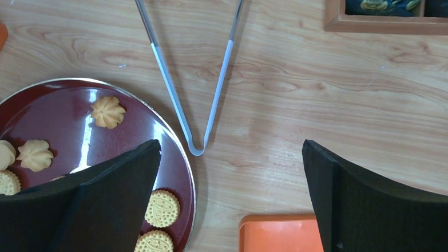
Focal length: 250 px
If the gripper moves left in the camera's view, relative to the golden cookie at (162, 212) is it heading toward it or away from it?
toward it
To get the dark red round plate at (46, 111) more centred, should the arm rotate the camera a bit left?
yes
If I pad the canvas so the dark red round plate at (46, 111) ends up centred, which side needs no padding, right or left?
right
